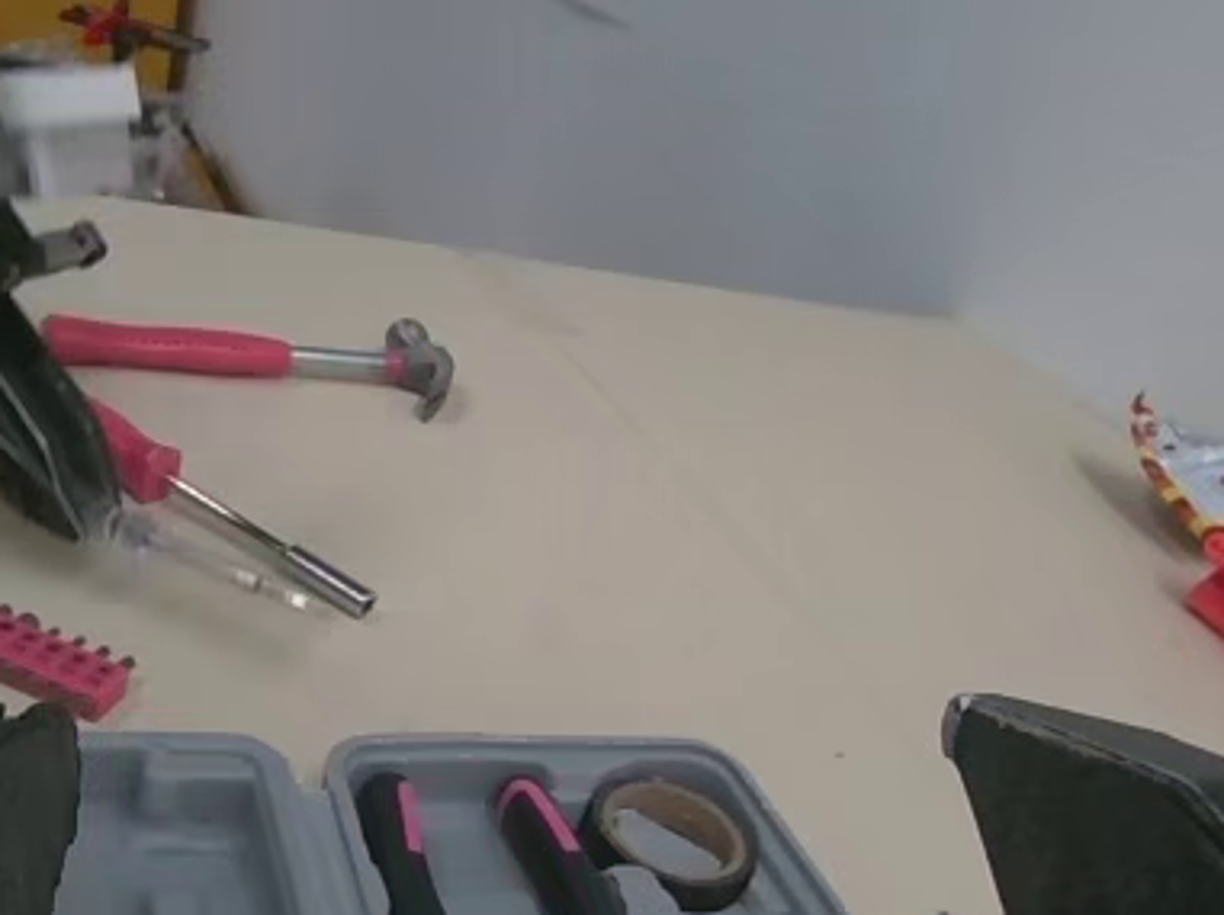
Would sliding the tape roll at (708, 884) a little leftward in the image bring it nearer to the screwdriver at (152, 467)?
yes
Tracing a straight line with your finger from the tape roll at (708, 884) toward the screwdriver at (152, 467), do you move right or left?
left
